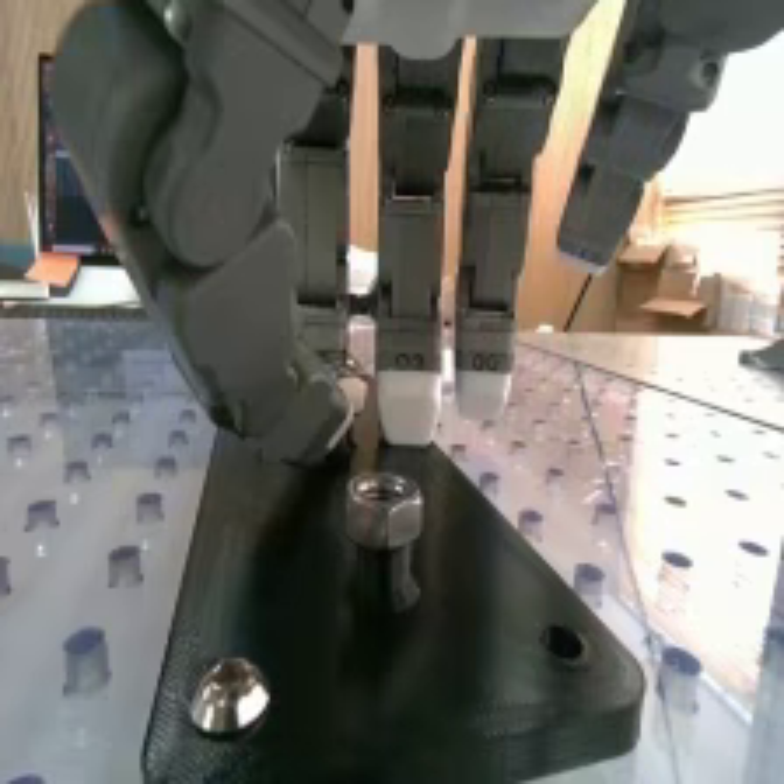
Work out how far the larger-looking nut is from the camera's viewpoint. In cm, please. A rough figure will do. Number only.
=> 8
